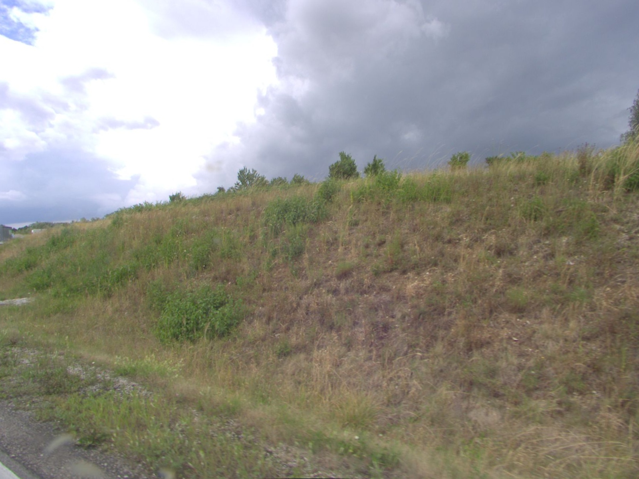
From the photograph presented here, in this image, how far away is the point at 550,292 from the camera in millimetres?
5354

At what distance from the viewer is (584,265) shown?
565cm

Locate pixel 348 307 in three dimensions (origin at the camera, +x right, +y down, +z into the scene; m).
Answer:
(0.46, 1.08, 6.41)

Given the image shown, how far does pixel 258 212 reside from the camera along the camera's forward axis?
10.9m

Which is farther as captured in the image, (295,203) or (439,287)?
(295,203)

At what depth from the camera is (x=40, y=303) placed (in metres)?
9.81

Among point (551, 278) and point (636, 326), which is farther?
point (551, 278)

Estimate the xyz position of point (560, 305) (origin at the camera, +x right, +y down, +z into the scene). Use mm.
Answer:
(3133, 822, 5177)

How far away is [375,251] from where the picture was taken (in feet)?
24.7

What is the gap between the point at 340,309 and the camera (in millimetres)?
6435

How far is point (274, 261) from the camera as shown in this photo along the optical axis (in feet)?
28.0

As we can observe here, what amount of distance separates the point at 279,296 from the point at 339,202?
10.5 ft

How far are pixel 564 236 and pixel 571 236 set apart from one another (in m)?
0.09

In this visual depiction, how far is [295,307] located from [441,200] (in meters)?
3.67

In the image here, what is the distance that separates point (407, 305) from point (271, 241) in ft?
14.2

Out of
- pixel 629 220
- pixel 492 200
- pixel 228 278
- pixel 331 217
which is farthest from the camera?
pixel 331 217

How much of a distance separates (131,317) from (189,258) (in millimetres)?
1970

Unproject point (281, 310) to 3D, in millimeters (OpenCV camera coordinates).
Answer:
(-682, 1217, 6903)

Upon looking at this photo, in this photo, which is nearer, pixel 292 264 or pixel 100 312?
pixel 292 264

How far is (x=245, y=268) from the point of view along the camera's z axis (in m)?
8.73

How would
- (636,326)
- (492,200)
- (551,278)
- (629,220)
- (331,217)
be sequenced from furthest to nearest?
(331,217) > (492,200) > (629,220) > (551,278) > (636,326)

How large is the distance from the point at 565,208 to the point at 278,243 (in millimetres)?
5739

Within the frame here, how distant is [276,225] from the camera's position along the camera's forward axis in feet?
31.4
